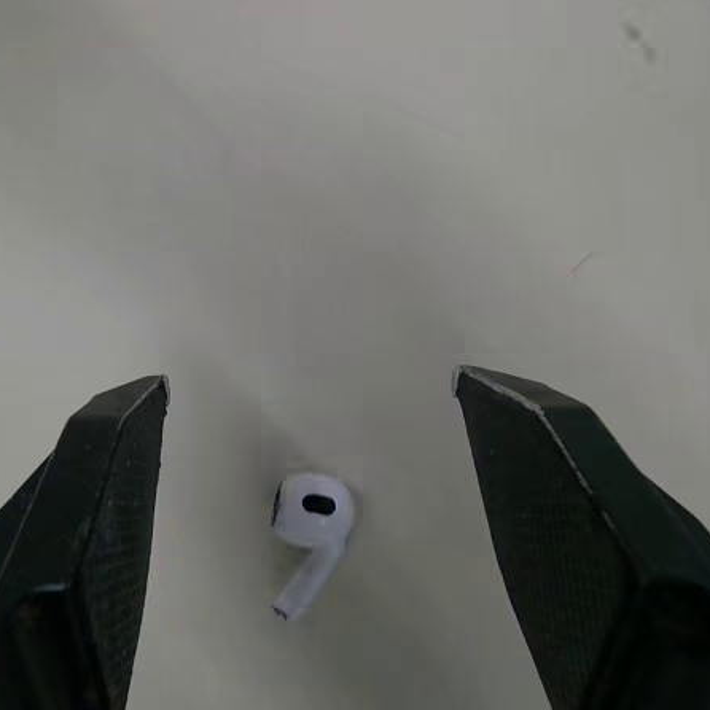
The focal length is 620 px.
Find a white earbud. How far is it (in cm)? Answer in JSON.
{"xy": [312, 511], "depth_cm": 12.7}
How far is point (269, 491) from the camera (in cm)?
13.0
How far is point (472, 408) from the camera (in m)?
0.10
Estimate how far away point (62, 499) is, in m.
0.07
